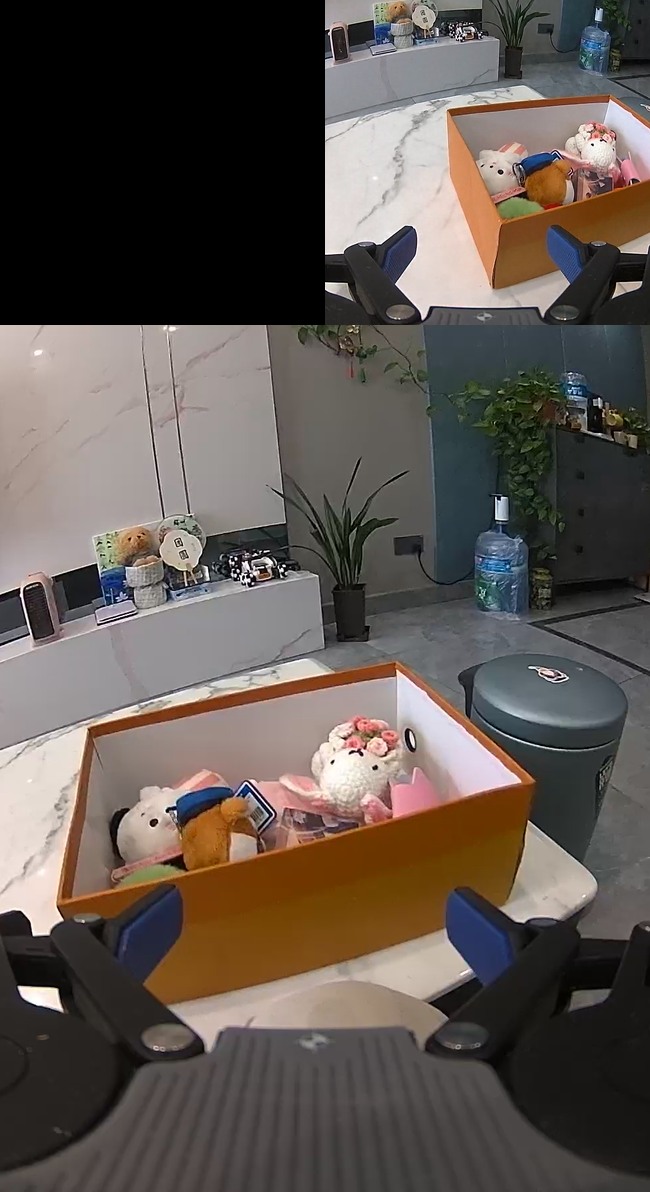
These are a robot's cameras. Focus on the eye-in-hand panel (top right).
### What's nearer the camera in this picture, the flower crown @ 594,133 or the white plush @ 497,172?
The white plush is closer.

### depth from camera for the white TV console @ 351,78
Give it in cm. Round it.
Maybe 141 cm.

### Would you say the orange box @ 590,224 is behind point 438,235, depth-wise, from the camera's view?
no

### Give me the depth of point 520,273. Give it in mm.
The depth is 283 mm.

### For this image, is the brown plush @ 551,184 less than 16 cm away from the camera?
no

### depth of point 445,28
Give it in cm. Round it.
It's roughly 176 cm from the lens.

